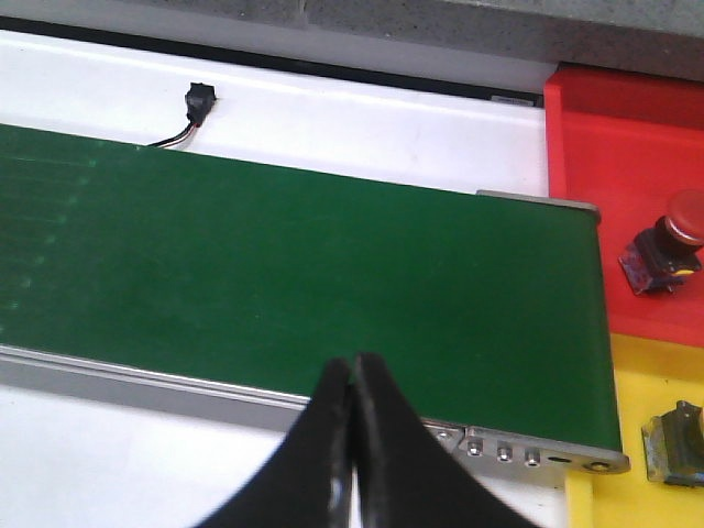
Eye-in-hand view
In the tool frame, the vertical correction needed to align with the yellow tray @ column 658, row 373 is 12.7 cm down.
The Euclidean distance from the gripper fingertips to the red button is 30.9 cm.
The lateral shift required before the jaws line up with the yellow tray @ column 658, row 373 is 19.6 cm to the right.
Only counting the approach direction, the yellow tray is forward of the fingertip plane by 20.7 cm.
